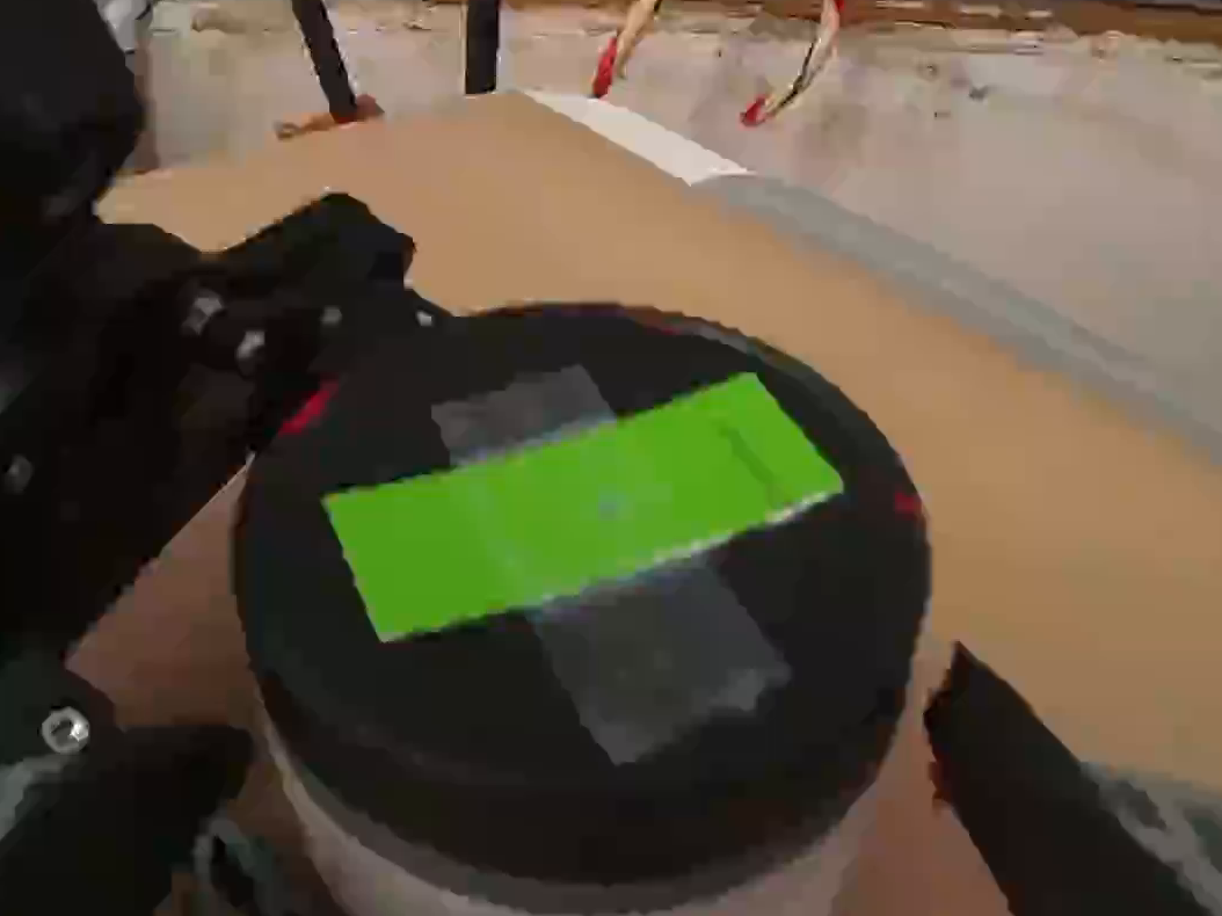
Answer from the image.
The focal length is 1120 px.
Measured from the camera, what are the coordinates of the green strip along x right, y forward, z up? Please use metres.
(0.003, 0.118, -0.007)
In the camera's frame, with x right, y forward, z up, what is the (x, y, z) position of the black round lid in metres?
(-0.012, 0.098, -0.027)
